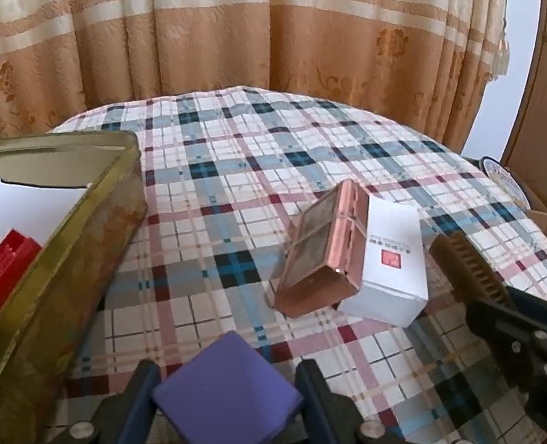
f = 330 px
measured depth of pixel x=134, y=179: 174 millimeters
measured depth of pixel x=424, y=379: 131 millimeters
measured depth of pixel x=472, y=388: 127 millimeters
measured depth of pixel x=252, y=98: 364 millimeters
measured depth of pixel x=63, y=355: 107 millimeters
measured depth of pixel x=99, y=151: 188 millimeters
